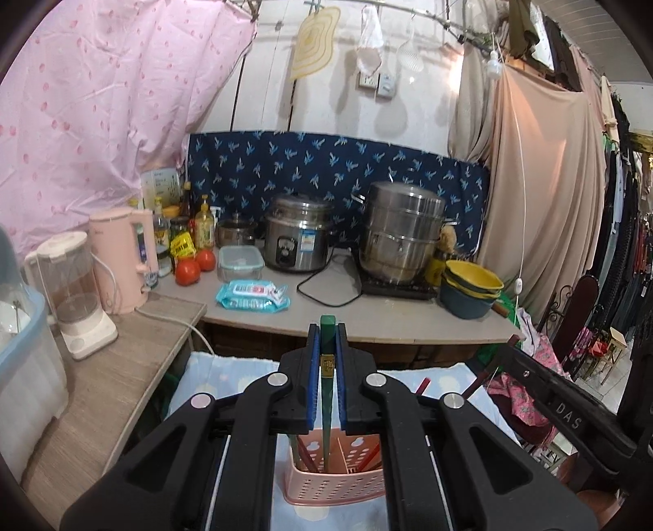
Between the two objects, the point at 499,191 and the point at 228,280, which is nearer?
the point at 228,280

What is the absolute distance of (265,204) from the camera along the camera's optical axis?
109.6cm

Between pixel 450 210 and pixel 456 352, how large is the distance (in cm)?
63.6

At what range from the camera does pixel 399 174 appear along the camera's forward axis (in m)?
1.035

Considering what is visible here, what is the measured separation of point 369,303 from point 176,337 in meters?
0.568

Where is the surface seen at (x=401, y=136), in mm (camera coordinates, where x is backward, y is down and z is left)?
(-1078, -631, -366)

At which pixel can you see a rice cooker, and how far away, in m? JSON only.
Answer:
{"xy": [295, 232], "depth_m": 0.832}

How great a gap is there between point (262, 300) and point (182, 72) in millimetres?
916

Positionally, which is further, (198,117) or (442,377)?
(198,117)

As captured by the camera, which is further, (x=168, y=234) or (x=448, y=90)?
(x=448, y=90)

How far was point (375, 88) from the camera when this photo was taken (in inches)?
37.87

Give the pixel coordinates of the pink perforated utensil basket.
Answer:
[335, 485]

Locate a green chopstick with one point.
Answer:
[327,392]

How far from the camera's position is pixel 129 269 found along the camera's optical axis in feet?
1.527

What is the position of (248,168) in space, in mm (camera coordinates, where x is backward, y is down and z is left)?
(-1026, -431, 351)

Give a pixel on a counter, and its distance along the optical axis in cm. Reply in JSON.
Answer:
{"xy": [367, 317], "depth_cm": 70.9}

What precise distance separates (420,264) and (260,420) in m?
0.846

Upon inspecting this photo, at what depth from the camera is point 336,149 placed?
0.991 metres

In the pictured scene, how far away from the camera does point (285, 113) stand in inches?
40.22

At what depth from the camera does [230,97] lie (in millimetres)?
967

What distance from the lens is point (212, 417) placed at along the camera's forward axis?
6.0cm
